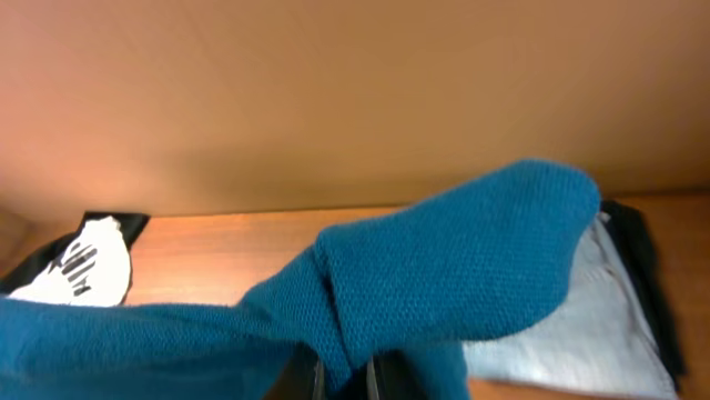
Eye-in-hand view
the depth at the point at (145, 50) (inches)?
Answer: 17 in
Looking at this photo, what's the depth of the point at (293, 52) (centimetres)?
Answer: 42 cm
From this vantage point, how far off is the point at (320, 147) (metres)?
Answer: 0.57 m
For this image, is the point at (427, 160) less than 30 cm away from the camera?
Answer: No
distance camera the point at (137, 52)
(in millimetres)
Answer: 443 mm
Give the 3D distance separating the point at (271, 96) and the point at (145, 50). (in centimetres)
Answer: 16 cm
